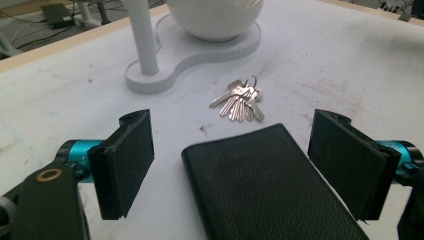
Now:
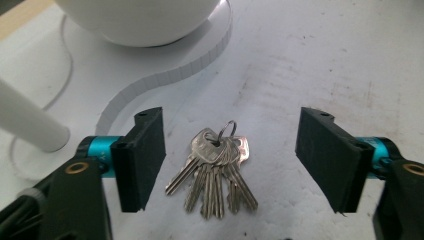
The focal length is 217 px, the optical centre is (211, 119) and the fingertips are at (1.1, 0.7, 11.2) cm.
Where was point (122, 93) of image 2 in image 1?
[190, 58]
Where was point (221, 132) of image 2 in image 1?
[247, 80]
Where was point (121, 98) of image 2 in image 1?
[188, 62]
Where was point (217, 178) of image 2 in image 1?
[241, 104]
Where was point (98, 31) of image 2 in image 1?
[183, 22]
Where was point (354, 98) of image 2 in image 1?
[334, 86]
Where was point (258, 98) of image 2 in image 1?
[271, 76]
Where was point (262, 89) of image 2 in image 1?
[274, 73]
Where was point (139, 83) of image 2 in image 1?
[200, 56]
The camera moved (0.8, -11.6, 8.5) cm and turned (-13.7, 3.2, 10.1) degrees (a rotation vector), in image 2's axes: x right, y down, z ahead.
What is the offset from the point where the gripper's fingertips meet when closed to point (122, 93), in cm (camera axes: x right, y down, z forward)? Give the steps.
In image 1: (190, 58)
Lens distortion: small
With the camera's turn undone = (190, 58) rotated by (13.7, -3.2, -10.1) degrees = (158, 3)
Disparity in y = 3 - 93 = -90 px
Pixels from centre = 3 - 119 = -116 px
Depth = (focal length * move down - pixels from centre * move ahead) / disparity = (217 * (-11.6) - (-116) * 8.5) / (-90) = (-2517.2 - (-986)) / (-90) = -1531.2 / (-90) = 17.0 cm
Right of the camera = (x - centre x) * depth / focal length = (122 - 211) * 17.0 / 217 = -7.0 cm
Down from the camera = (y - centre y) * depth / focal length = (93 - 119) * 17.0 / 217 = -2.0 cm
From the fingertips = (right, down, depth) - fingertips = (-7.0, -2.0, 17.0) - (1.1, 0.7, 11.2) = (-8.1, -2.7, 5.8) cm
Would the fingertips close on that exact spot? no
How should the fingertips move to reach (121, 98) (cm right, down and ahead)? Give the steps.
In image 1: (188, 62)
Lens distortion: small
With the camera's turn undone = (188, 62) rotated by (13.7, -3.2, -10.1) degrees = (157, 8)
Disparity in y = 8 - 98 = -90 px
Pixels from centre = 8 - 119 = -111 px
Depth = (focal length * move down - pixels from centre * move ahead) / disparity = (217 * (-11.6) - (-111) * 8.5) / (-90) = (-2517.2 - (-943.5)) / (-90) = -1573.7 / (-90) = 17.5 cm
Right of the camera = (x - centre x) * depth / focal length = (121 - 211) * 17.5 / 217 = -7.3 cm
Down from the camera = (y - centre y) * depth / focal length = (98 - 119) * 17.5 / 217 = -1.7 cm
From the fingertips = (right, down, depth) - fingertips = (-7.3, -1.7, 17.5) - (1.1, 0.7, 11.2) = (-8.4, -2.4, 6.3) cm
Would the fingertips close on that exact spot? no
